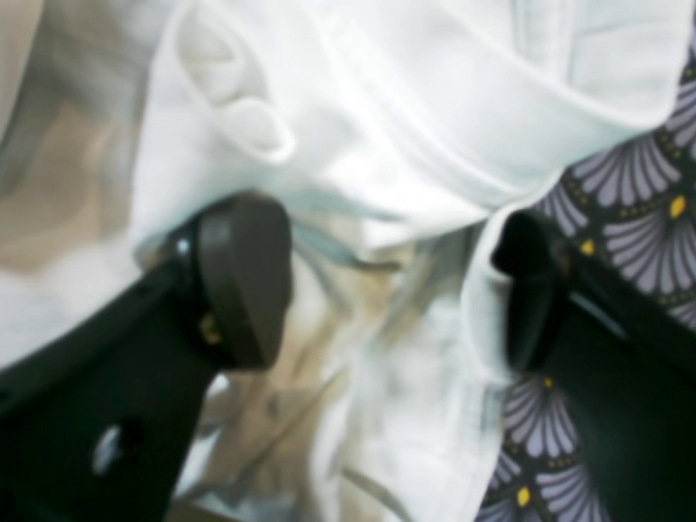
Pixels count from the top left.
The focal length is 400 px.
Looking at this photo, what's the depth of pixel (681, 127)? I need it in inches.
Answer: 3.9 in
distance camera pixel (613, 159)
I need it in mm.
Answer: 103 mm
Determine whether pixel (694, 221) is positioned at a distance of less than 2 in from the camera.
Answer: Nope
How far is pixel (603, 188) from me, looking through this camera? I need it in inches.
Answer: 4.1 in
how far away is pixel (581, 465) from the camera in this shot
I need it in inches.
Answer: 4.6 in
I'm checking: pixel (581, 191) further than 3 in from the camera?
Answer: Yep
